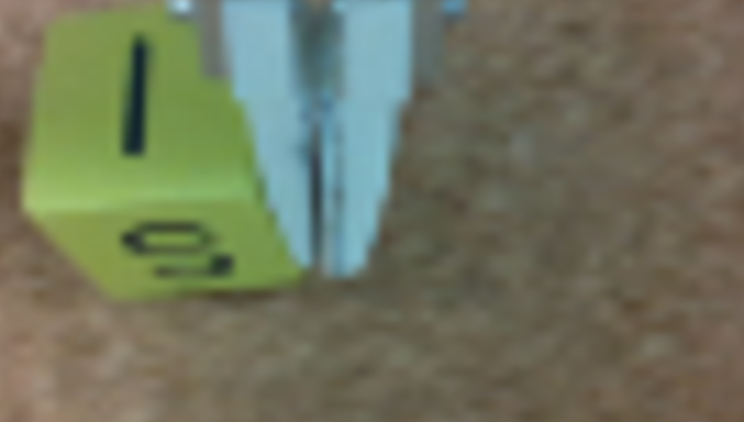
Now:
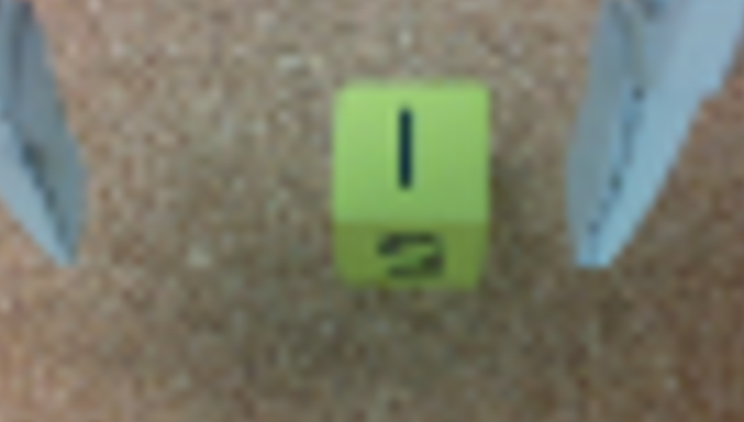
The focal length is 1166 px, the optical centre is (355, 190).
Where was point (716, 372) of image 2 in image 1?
out of view
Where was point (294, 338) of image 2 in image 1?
out of view
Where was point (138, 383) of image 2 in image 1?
out of view
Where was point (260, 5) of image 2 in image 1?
out of view
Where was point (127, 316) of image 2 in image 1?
out of view
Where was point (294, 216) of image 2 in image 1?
out of view
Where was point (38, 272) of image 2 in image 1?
out of view
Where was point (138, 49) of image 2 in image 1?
out of view
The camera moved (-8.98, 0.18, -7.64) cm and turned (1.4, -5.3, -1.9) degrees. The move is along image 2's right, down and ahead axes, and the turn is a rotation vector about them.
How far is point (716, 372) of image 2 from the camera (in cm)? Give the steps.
In image 1: out of view, so can't triangulate
Estimated depth ≈ 26.3 cm
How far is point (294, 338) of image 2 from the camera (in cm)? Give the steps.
In image 1: out of view, so can't triangulate
Estimated depth ≈ 27.3 cm
